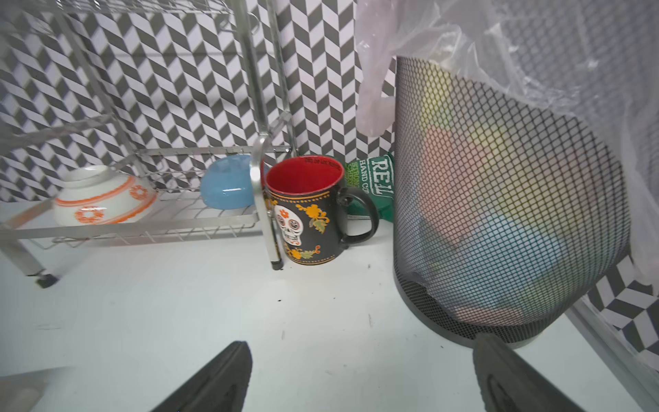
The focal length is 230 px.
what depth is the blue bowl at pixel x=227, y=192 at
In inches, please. 12.7 inches
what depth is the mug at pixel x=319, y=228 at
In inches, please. 11.0 inches
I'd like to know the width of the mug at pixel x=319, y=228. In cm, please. 10.9 centimeters
